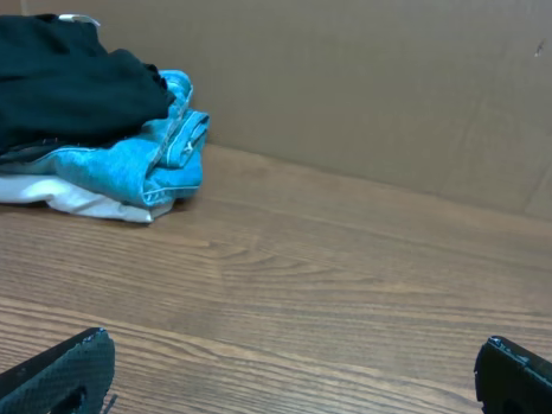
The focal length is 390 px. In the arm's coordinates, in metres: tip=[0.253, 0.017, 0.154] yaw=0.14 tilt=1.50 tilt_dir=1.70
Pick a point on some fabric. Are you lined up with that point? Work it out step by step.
Fabric: at (56, 94)
Where the gripper would land if it went straight down: below the image
Gap right in the image ~ -0.216 m
Gap up in the image ~ 0.291 m
Image right, in the arm's axes = (cos(yaw), sin(yaw)) = (cos(0.14), sin(0.14)) = (0.990, 0.140)
Image up, in the arm's axes = (-sin(yaw), cos(yaw)) = (-0.140, 0.990)
Move = gap right * image right + gap up * image up = -0.216 * (0.990, 0.140) + 0.291 * (-0.140, 0.990) = (-0.255, 0.258) m
New position = tip + move = (0.253, 0.017) + (-0.255, 0.258) = (-0.002, 0.275) m
Distance to move = sqrt((-0.255)**2 + 0.258**2) = 0.363 m
Lined up (within 0.02 m)? 0.363 >= 0.02, so no
